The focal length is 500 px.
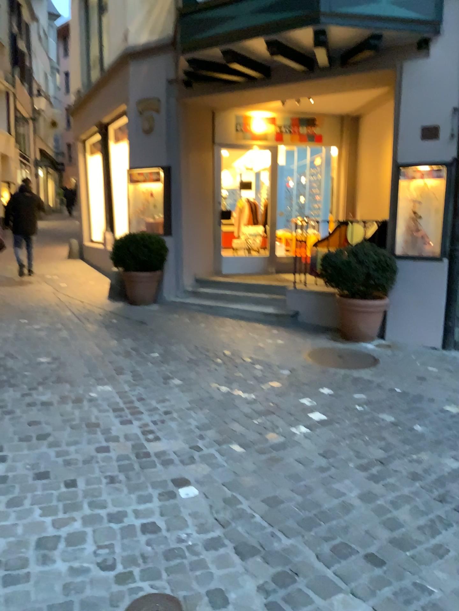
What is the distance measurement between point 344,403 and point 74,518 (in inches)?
83.0

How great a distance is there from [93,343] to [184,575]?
3.30 metres

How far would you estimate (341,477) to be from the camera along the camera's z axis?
260cm

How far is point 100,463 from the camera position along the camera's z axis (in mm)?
2658

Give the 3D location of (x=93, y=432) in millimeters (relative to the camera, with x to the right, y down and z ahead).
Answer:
(-810, 798, 3021)

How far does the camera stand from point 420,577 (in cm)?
189

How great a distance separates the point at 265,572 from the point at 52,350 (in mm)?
3292

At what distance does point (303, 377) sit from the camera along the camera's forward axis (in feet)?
13.7

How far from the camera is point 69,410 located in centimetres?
331

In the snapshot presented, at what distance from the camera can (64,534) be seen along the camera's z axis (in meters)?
2.05

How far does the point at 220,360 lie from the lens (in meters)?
4.52

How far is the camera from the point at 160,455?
9.07 ft

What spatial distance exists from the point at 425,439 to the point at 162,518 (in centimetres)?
175

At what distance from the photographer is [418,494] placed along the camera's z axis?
247 centimetres

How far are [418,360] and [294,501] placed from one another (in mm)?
2838

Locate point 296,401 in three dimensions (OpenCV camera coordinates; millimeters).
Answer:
(490, 739, 3645)

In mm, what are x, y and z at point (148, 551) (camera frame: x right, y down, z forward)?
(-315, 992, 1979)
